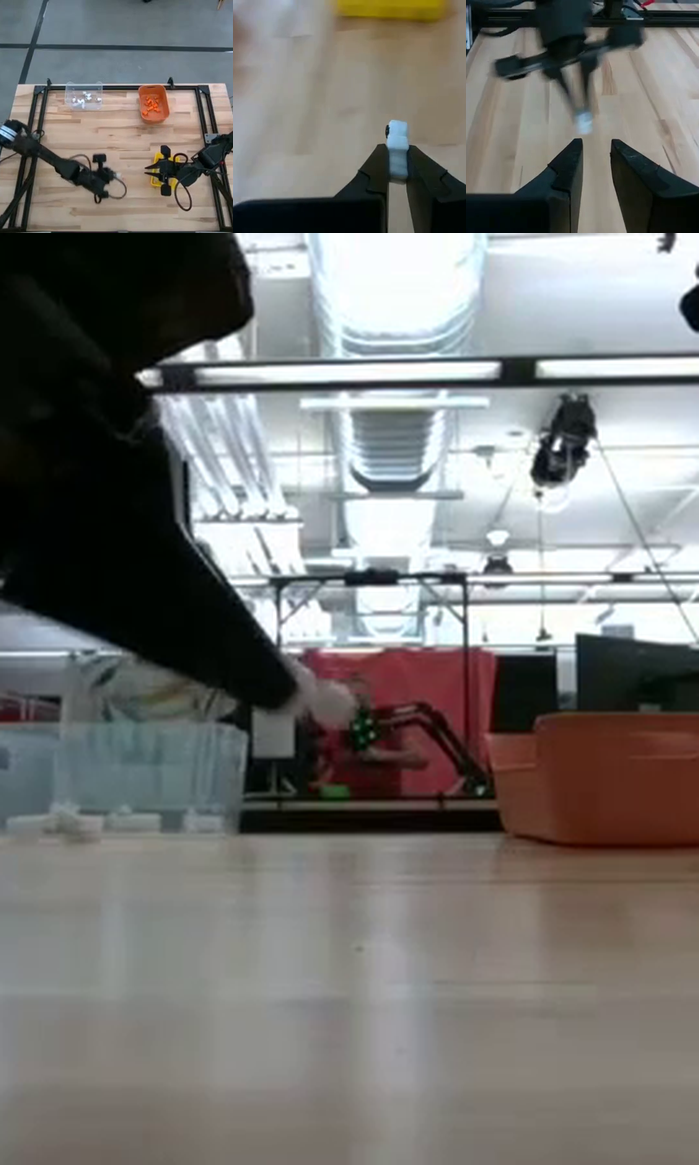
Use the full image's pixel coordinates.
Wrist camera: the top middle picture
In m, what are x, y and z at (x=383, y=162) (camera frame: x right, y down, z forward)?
(0.014, 0.018, 0.083)

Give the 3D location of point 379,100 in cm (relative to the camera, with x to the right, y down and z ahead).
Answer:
(2.8, -1.5, 19.1)

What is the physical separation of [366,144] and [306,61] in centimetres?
12.6

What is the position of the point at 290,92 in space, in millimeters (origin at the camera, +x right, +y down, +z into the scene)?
(-60, -25, 228)

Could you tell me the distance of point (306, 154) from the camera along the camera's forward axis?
187 millimetres

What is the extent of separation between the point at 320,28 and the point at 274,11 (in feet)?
0.307

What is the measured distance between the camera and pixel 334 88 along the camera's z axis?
214 mm

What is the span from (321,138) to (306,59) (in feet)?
0.342

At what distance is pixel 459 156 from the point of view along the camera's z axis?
5.77 inches

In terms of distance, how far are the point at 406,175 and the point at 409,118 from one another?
0.290ft

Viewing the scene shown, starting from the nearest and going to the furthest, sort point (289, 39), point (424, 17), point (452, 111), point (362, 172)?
point (362, 172) < point (452, 111) < point (424, 17) < point (289, 39)

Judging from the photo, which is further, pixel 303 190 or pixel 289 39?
pixel 289 39

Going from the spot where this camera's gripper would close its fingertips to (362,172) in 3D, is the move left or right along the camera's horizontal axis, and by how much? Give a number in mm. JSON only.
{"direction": "left", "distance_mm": 20}

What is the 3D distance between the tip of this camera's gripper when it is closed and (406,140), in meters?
0.009

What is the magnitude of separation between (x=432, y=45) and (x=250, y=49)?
0.734 ft

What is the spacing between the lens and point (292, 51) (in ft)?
0.853

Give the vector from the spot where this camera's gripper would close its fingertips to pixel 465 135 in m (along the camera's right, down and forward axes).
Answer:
(0.065, -0.005, 0.046)

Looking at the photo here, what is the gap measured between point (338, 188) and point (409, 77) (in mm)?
117

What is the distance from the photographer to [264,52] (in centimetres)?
27.4

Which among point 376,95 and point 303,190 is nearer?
point 303,190

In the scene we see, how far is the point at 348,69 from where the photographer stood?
0.221 meters

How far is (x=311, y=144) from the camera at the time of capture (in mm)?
190

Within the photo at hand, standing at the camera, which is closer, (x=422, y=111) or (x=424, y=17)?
(x=422, y=111)

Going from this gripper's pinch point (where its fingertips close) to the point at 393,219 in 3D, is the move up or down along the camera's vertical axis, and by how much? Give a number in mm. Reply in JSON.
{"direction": "down", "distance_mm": 51}

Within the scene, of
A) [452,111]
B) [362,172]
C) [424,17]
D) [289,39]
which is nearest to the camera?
[362,172]

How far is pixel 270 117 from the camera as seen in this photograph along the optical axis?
219 mm

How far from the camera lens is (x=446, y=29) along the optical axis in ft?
0.687
